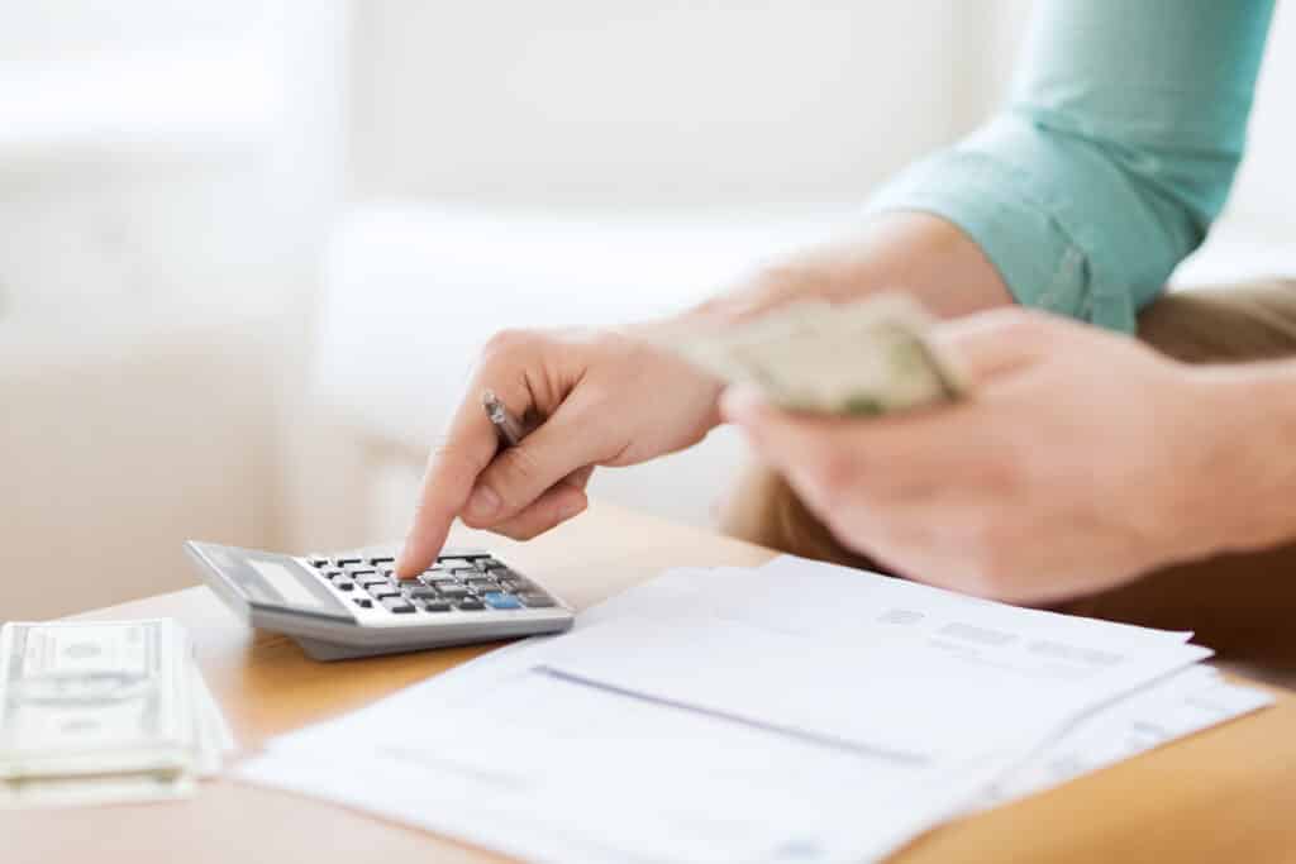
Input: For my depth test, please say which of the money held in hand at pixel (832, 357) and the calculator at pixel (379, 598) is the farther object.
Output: calculator
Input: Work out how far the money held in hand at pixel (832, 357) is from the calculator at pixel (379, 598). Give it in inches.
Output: 12.2
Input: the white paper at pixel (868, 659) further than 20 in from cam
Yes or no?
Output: yes
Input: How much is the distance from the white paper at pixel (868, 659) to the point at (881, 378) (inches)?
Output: 8.7
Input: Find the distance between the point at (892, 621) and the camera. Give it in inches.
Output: 40.3
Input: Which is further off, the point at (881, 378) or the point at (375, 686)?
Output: point at (375, 686)
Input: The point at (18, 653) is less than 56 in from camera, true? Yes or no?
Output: yes
